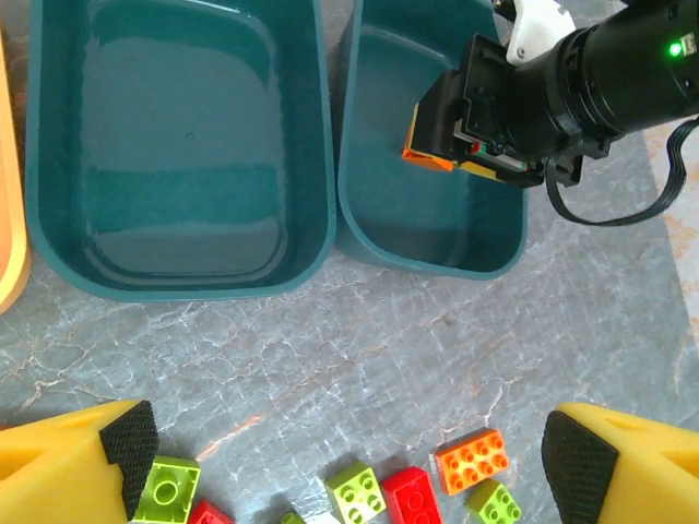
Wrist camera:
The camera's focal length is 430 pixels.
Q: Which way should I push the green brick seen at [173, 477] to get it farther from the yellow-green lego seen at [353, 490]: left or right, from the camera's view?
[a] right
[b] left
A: b
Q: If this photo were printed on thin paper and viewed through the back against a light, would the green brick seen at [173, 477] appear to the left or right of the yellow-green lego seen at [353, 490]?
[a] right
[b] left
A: a
